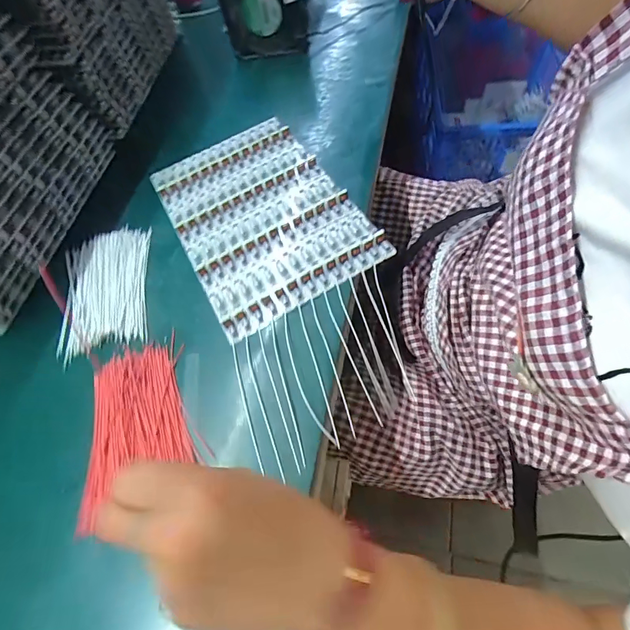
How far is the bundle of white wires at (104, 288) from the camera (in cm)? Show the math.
Endpoints: (151, 229), (65, 365)
Physical span ≈ 18.4 cm
Span in pixels = √((151 − 65)² + (365 − 229)²) = 161 px
Focal length ≈ 390 px
Depth = focal length × physical span / span in pixels = 390 × 18.4 / 161 = 44.6 cm
